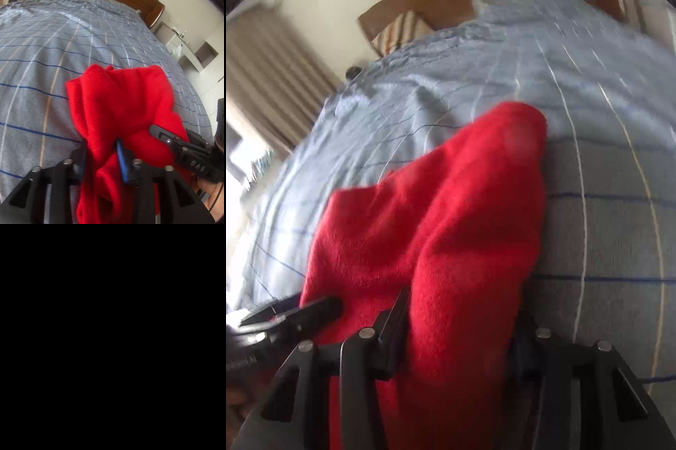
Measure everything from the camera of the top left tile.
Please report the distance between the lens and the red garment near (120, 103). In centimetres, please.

12.6 centimetres

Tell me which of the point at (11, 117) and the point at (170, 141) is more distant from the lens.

the point at (170, 141)

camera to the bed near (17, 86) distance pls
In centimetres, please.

9.1 centimetres

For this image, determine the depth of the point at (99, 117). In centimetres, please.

10.8 centimetres

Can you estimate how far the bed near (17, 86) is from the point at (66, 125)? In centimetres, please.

8.7 centimetres

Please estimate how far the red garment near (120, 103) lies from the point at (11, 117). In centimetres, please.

12.8 centimetres

